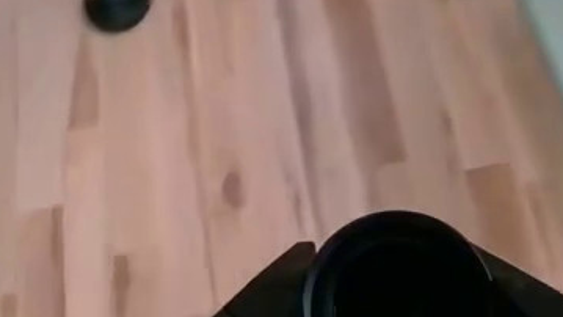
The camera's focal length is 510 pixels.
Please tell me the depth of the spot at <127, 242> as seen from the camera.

0.463 meters

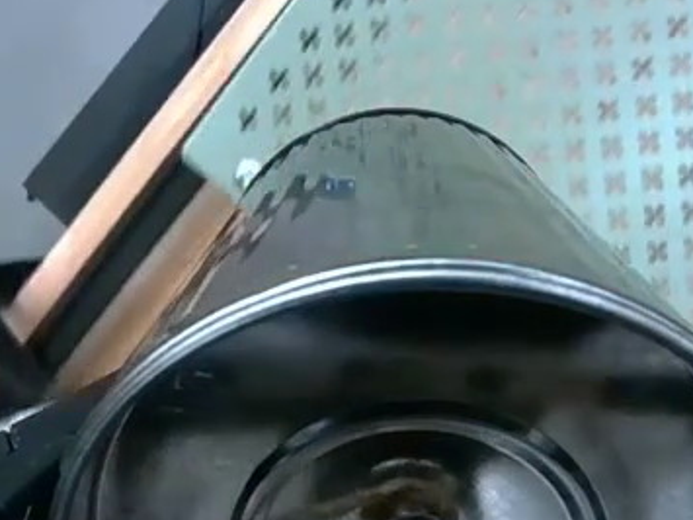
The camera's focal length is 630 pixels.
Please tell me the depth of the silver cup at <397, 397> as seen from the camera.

0.070 meters

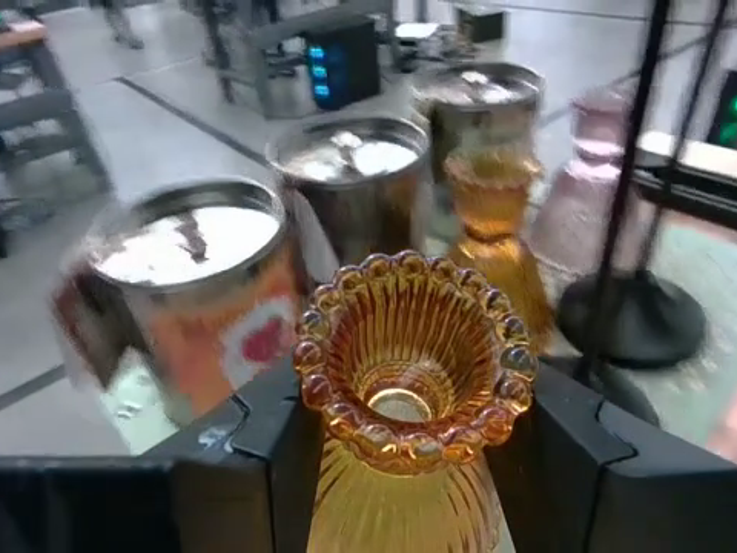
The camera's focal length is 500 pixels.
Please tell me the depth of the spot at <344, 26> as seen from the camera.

3.077 meters

